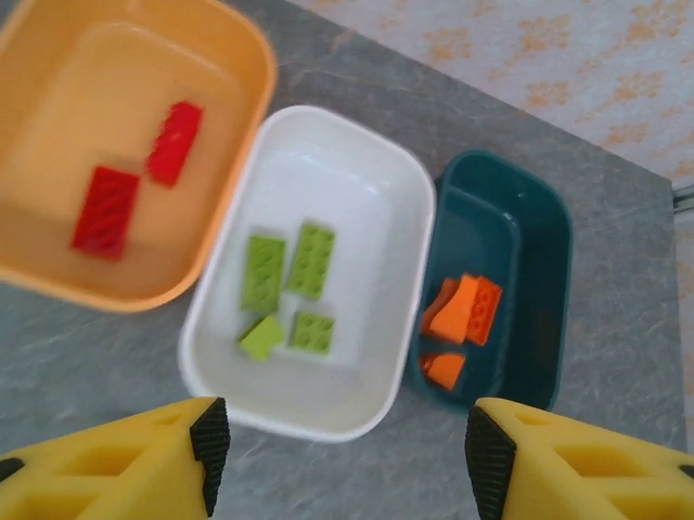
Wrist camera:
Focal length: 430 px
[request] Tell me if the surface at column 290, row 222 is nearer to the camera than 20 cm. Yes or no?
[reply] no
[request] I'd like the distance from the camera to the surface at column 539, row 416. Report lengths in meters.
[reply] 0.079 m.
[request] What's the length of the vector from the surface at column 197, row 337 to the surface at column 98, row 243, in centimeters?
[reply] Best guess: 9.8 cm.
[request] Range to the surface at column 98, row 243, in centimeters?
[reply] That's 30.1 cm.
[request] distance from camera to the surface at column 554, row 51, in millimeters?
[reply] It's about 444 mm away.
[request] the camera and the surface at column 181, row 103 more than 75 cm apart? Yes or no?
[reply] no
